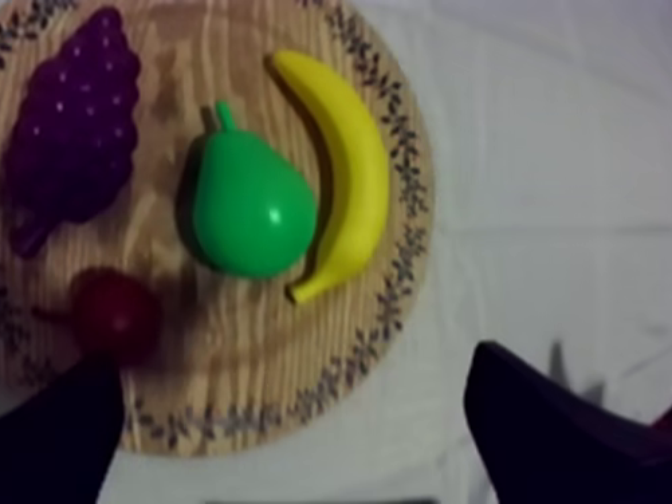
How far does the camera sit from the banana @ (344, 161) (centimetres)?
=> The depth is 31.6 centimetres.
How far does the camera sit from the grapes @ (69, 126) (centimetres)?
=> The depth is 21.7 centimetres.
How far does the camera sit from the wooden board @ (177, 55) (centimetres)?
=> The depth is 29.5 centimetres.
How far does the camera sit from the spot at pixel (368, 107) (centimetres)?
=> The depth is 35.1 centimetres.
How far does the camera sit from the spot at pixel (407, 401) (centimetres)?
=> The depth is 37.9 centimetres.
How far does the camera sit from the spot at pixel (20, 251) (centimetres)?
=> The depth is 22.4 centimetres.
